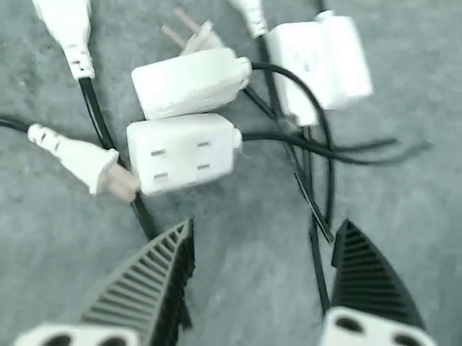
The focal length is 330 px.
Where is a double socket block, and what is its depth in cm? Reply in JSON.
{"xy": [184, 154], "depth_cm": 14.5}
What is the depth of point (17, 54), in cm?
13.6
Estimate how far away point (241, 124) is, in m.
0.163
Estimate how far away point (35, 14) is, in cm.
13.6
